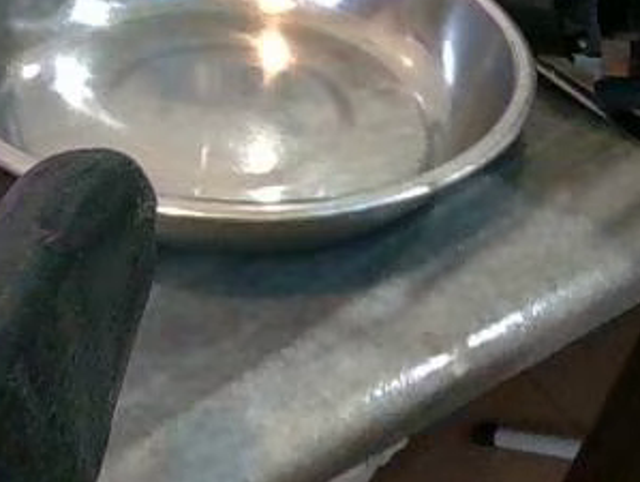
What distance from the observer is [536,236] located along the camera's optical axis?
0.22 meters

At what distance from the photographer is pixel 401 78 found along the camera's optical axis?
0.26 m

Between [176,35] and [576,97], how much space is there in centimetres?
12.6

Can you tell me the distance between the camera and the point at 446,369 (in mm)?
186

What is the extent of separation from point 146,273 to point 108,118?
0.14 metres

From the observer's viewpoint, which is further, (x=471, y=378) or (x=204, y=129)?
(x=204, y=129)

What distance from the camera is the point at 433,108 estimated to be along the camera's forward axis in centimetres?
24.9

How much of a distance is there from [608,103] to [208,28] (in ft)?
0.41

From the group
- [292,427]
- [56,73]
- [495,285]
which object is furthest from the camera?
[56,73]

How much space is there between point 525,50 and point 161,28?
0.11 metres

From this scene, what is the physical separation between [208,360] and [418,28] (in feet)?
0.46

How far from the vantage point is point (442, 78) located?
0.843 ft

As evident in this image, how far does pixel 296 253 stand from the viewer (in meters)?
0.20

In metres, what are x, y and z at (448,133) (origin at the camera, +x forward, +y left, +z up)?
(0.239, -0.036, 0.030)

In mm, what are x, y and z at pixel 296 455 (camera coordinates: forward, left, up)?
(166, 4, -39)

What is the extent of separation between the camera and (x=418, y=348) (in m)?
0.19

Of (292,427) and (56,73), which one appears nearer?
(292,427)

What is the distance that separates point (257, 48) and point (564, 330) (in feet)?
0.41

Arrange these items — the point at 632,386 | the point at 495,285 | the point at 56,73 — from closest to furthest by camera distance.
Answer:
the point at 495,285 < the point at 56,73 < the point at 632,386

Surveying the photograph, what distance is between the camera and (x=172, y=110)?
24.0cm

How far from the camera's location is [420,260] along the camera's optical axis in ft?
0.68

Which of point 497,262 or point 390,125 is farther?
point 390,125

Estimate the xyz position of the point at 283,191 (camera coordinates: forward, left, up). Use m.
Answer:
(0.222, 0.009, 0.013)
